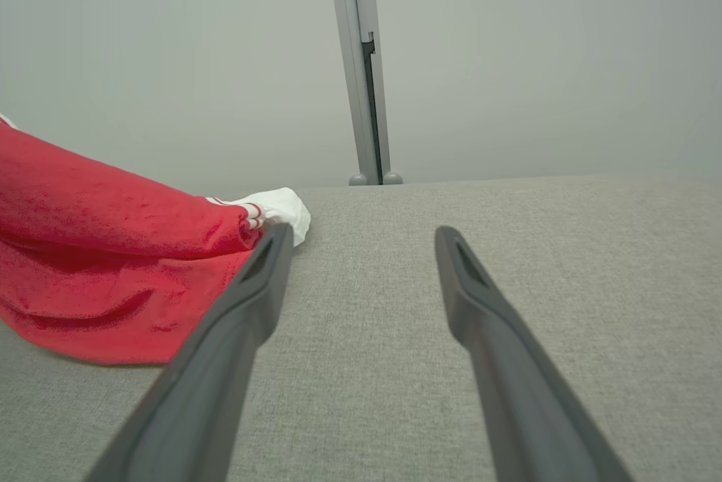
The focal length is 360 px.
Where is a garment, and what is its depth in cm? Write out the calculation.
Position in the image: (99, 255)
Endpoints: (5, 321), (75, 154)
Size in the image = √((75 - 5)² + (321 - 154)²) = 181 px
Real size ≈ 12.8 cm
Distance = focal length × real size / size in the image = 360 × 12.8 / 181 = 25.5 cm
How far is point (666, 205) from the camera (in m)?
0.325
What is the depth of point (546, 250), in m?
0.285
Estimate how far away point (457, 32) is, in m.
0.569
